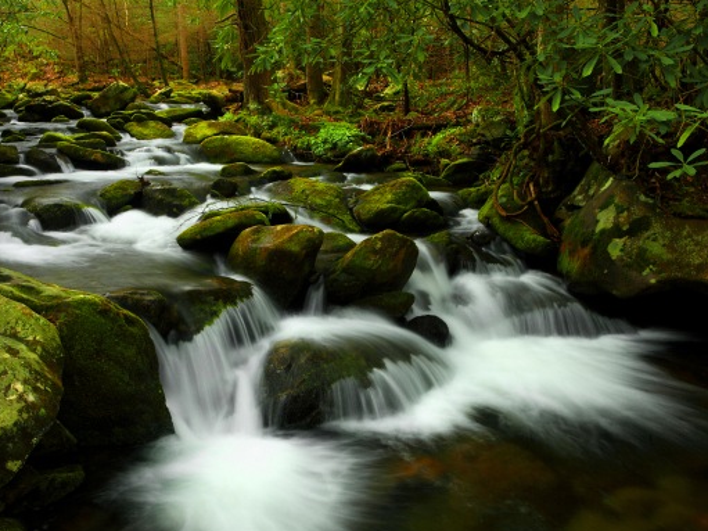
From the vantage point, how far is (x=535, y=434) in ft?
14.8

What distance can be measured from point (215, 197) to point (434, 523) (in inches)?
260

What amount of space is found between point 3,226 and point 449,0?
586 cm

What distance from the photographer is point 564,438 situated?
445cm

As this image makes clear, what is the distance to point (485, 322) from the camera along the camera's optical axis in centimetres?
658

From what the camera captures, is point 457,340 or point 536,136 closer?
point 457,340

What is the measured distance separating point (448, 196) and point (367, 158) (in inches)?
89.8

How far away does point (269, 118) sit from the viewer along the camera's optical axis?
42.2 ft

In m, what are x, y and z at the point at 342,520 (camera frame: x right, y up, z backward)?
(-0.07, -1.60, -3.55)

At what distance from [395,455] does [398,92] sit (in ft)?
39.2

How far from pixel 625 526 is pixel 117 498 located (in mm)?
3088

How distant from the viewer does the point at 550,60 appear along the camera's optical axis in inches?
218

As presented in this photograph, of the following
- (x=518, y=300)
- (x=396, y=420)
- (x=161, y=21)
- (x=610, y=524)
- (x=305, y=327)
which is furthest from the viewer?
(x=161, y=21)

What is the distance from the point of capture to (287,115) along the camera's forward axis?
1313 cm

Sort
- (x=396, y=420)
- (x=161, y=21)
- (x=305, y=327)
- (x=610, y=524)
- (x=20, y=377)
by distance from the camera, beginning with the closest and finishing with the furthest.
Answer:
(x=20, y=377) → (x=610, y=524) → (x=396, y=420) → (x=305, y=327) → (x=161, y=21)

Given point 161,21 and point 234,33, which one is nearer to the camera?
point 234,33

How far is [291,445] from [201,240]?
3.05 meters

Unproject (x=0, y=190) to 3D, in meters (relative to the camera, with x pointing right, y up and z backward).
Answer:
(-5.35, 1.13, -8.43)

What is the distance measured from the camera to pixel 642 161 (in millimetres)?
6618

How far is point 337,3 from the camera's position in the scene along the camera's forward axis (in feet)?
18.9

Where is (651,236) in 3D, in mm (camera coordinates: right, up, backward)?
(3009, 289, -6010)

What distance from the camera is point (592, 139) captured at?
22.9ft

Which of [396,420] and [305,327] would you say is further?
[305,327]
